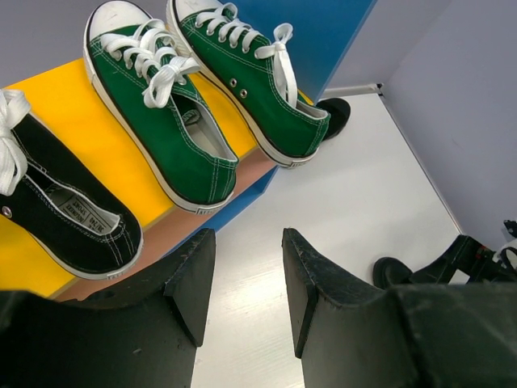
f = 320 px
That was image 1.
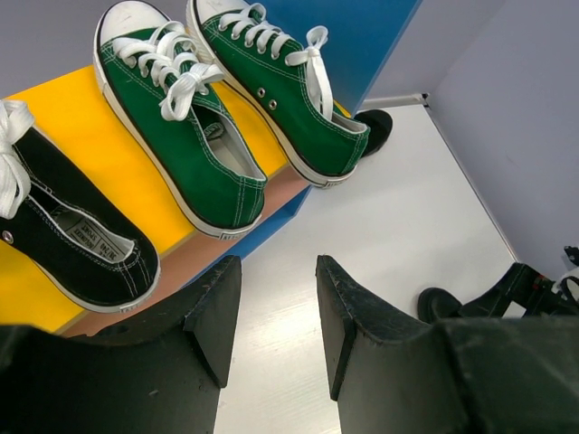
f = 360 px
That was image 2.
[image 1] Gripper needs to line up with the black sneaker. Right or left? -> left
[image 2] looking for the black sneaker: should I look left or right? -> left
